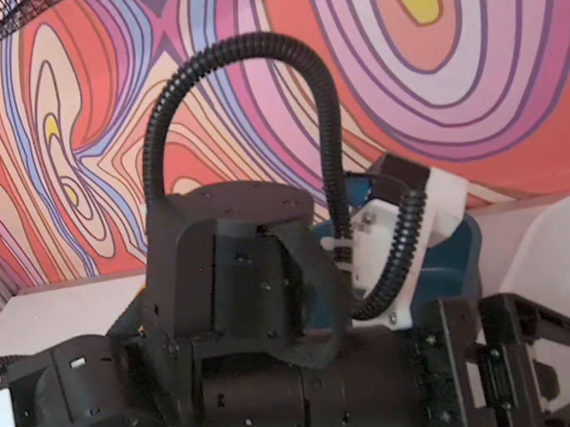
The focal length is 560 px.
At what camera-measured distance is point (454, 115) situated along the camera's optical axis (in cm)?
62.6

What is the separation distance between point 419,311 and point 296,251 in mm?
84

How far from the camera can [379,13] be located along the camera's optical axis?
584mm

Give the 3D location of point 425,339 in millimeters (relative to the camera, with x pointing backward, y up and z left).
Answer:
(-293, -56, -59)

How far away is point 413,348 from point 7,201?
0.725 m

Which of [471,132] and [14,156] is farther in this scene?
[14,156]

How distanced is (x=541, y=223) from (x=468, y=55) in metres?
0.167

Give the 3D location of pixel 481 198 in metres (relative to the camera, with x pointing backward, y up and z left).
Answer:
(-0.670, 0.010, -0.179)

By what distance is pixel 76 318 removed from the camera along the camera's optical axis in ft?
2.546

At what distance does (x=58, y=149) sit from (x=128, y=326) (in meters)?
0.546

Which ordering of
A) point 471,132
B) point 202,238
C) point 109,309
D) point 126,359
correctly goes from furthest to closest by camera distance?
point 109,309 → point 471,132 → point 126,359 → point 202,238

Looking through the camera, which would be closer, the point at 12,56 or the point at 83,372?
the point at 83,372

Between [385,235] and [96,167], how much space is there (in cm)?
53.2

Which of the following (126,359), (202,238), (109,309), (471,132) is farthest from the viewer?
(109,309)

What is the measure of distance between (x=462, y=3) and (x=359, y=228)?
1.046ft

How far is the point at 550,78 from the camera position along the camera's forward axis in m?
0.595

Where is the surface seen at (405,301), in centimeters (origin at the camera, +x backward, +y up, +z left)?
(-31.1, -4.2, -5.3)

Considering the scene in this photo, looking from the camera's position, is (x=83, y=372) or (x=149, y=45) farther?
(x=149, y=45)

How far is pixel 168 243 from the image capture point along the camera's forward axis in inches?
9.20

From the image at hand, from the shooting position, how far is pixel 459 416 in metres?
0.273

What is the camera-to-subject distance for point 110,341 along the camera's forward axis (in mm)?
263

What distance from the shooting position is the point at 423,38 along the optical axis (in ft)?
1.938

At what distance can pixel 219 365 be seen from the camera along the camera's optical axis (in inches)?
10.32
